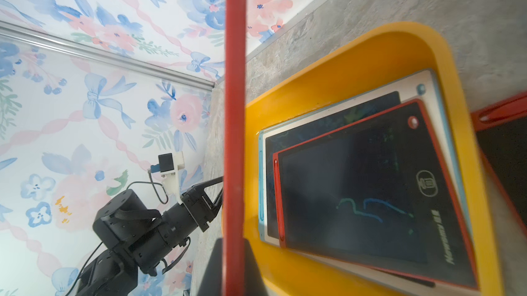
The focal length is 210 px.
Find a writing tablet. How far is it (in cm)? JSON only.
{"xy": [367, 205], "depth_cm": 22.3}
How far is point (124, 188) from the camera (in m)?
0.73
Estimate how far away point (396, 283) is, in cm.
19.3
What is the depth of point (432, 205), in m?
0.18
